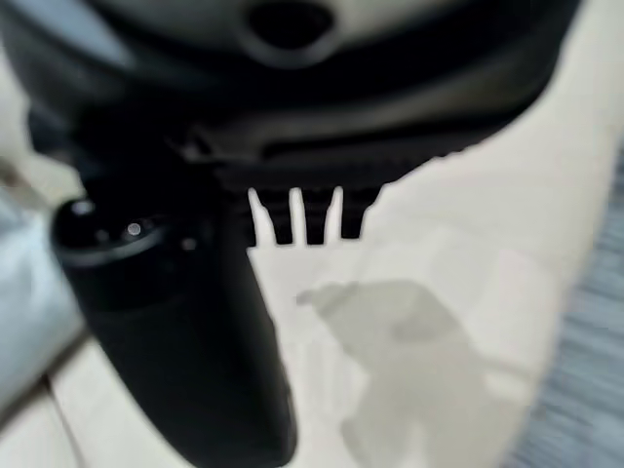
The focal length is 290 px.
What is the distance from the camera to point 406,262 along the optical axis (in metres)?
0.307

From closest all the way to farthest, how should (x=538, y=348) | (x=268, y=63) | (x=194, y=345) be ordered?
(x=268, y=63) → (x=194, y=345) → (x=538, y=348)

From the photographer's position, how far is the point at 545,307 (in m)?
0.250

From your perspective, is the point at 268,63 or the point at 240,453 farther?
the point at 240,453

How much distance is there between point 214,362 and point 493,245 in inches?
11.35

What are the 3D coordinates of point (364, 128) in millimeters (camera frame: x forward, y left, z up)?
(55, -10, 22)

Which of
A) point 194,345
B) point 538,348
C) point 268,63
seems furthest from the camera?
point 538,348

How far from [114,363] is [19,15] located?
0.223ft

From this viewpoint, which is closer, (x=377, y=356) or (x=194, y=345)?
(x=194, y=345)

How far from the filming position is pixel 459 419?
22.8 cm

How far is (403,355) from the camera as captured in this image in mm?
264

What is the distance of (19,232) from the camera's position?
33.4 cm

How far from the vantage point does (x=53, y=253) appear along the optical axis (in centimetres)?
5.6

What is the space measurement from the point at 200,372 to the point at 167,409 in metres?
0.015

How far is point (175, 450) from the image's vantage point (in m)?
0.092

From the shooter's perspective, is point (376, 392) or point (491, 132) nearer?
point (491, 132)

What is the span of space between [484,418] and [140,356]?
0.257 meters

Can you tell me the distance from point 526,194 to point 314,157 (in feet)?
1.035

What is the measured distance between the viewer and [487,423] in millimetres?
224

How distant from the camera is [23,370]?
1.099 feet

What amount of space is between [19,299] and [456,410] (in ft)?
1.491

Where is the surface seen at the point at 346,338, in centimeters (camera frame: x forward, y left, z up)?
(29.2, -3.5, -9.4)

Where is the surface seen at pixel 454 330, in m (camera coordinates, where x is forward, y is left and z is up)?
(0.258, -0.126, -0.076)
